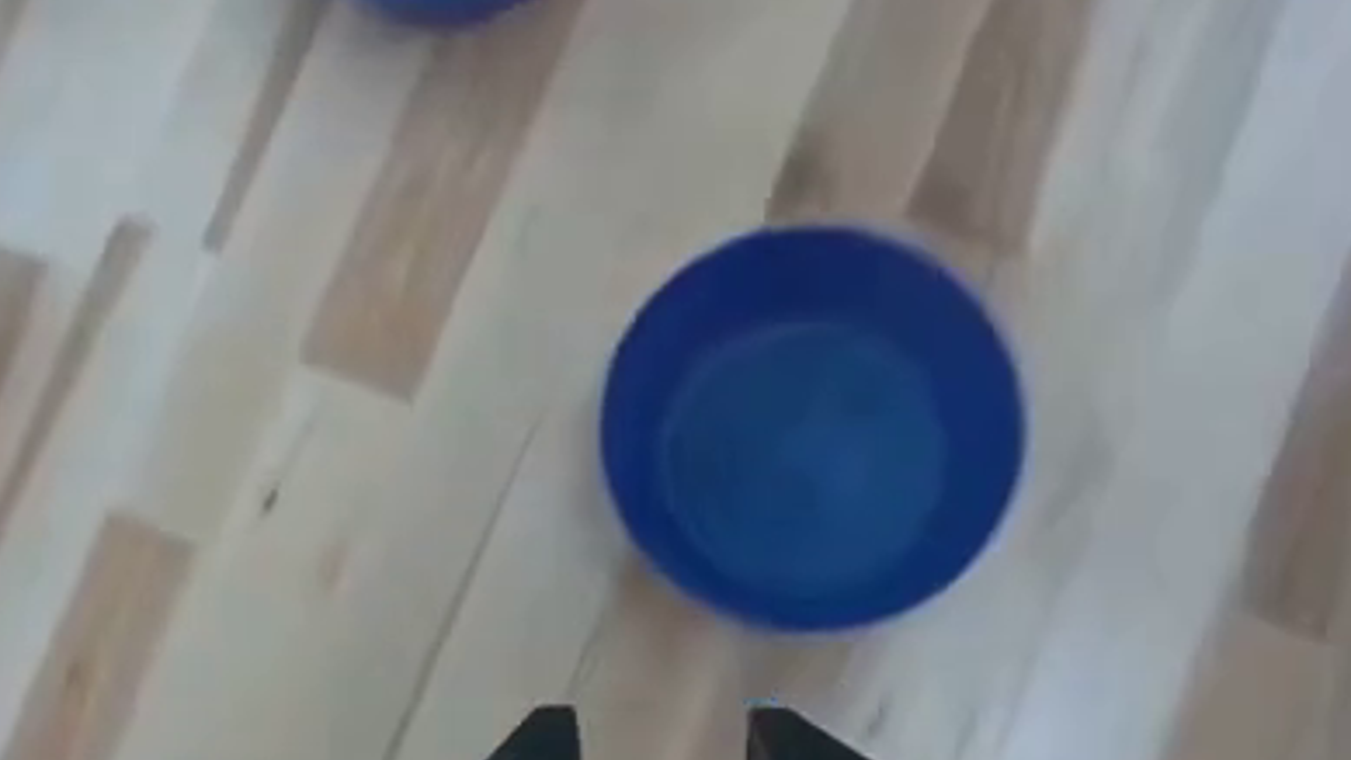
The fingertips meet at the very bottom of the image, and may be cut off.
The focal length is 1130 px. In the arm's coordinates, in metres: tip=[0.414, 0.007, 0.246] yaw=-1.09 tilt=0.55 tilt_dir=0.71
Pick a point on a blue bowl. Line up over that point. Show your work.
Blue bowl: pixel (814, 425)
Going straight down, the gripper lands at: (697, 746)
Gap right in the image ~ 0.039 m
Gap up in the image ~ 0.101 m
Image right, in the arm's axes = (cos(yaw), sin(yaw)) = (cos(-1.09), sin(-1.09)) = (0.462, -0.887)
Image up, in the arm's axes = (-sin(yaw), cos(yaw)) = (0.887, 0.462)
Move = gap right * image right + gap up * image up = 0.039 * (0.462, -0.887) + 0.101 * (0.887, 0.462) = (0.108, 0.012) m
Target = tip + move = (0.414, 0.007) + (0.108, 0.012) = (0.522, 0.019) m
Length of the move = sqrt(0.108**2 + 0.012**2) = 0.109 m
Already lined up (within 0.02 m)? 0.109 >= 0.02, so no
